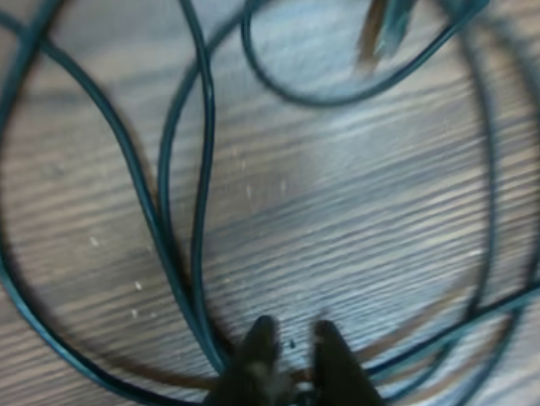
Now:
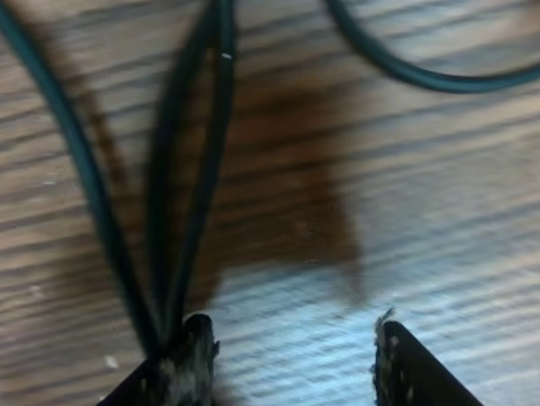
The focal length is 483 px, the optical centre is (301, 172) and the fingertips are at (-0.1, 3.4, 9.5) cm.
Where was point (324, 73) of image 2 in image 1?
[254, 101]
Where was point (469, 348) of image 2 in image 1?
[356, 264]
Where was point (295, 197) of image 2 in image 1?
[243, 173]
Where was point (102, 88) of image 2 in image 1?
[135, 117]
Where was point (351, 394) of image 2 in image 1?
[289, 299]
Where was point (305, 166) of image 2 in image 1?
[247, 155]
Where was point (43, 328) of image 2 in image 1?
[97, 264]
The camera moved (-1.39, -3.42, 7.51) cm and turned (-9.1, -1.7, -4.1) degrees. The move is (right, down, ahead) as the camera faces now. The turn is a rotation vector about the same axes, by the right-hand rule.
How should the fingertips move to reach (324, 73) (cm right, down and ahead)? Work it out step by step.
Match in image 1: (254, 101)
Lens distortion: small
Without the rotation = (254, 101) rotated by (9.1, 1.7, 4.1) degrees = (275, 18)
Parallax in y = 18 − 73 = -55 px
Pixels from centre = 18 − 172 = -154 px
Depth = (focal length × move down − pixels from centre × move ahead) ÷ parallax = (483 × (-3.42) − (-154) × 7.51) ÷ (-55) = (-1651.86 − (-1156.54)) ÷ (-55) = -495.32 ÷ (-55) = 9.0 cm
Right of the camera = (x − centre x) × depth ÷ focal length = (324 − 301) × 9.0 ÷ 483 = 0.4 cm
Down from the camera = (y − centre y) × depth ÷ focal length = (73 − 172) × 9.0 ÷ 483 = -1.8 cm
From the fingertips = (right, down, depth) − fingertips = (0.4, -1.8, 9.0) − (-0.1, 3.4, 9.5) = (0.5, -5.2, -0.5) cm
Between the fingers? no
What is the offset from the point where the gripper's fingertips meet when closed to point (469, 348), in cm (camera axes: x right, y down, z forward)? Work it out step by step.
Match in image 1: (356, 264)
Lens distortion: small
Without the rotation = (356, 264) rotated by (9.1, 1.7, 4.1) degrees = (366, 191)
Parallax in y = 191 − 348 = -157 px
Pixels from centre = 191 − 172 = 19 px
Depth = (focal length × move down − pixels from centre × move ahead) ÷ parallax = (483 × (-3.42) − 19 × 7.51) ÷ (-157) = (-1651.86 − 142.69) ÷ (-157) = -1794.55 ÷ (-157) = 11.4 cm
Right of the camera = (x − centre x) × depth ÷ focal length = (469 − 301) × 11.4 ÷ 483 = 4.0 cm
Down from the camera = (y − centre y) × depth ÷ focal length = (348 − 172) × 11.4 ÷ 483 = 4.2 cm
From the fingertips = (right, down, depth) − fingertips = (4.0, 4.2, 11.4) − (-0.1, 3.4, 9.5) = (4.1, 0.8, 1.9) cm
Between the fingers? maybe
